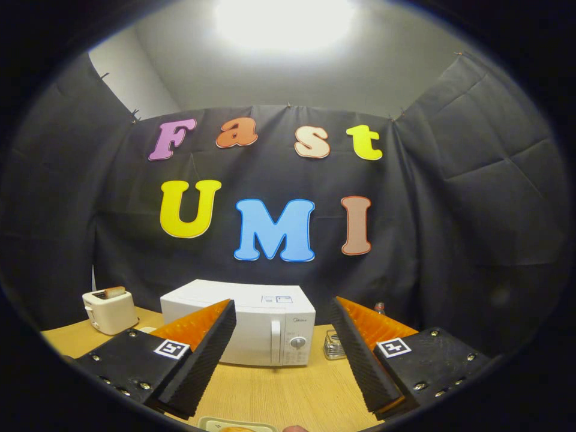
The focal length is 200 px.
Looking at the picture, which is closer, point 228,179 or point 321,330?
point 321,330

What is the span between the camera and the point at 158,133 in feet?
2.859

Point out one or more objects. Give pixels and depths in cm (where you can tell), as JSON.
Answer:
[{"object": "food", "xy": [237, 426]}, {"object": "toaster", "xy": [110, 309]}, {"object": "bright ceiling light", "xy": [282, 21]}, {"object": "microwave", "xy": [249, 324], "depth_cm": 37.8}, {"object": "small glass jar", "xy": [334, 346]}, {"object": "wooden bench", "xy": [279, 390]}]

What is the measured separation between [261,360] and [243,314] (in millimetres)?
178

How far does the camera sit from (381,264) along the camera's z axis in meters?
0.791

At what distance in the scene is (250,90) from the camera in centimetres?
175.1

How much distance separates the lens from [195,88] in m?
1.669

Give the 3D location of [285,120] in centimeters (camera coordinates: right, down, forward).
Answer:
(-1.3, -59.5, 95.5)

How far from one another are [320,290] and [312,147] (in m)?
0.769

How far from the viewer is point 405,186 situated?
33.79 inches

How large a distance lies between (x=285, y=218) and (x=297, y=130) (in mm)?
539

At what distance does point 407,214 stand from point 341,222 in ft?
1.127

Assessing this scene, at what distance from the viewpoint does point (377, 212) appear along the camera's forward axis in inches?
33.76

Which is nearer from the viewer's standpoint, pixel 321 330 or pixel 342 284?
pixel 321 330

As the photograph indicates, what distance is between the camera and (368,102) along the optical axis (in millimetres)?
1711

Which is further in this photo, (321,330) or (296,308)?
(321,330)

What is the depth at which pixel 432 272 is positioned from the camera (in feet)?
2.074

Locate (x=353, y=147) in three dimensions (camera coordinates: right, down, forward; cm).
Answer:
(33.9, -41.0, 93.3)
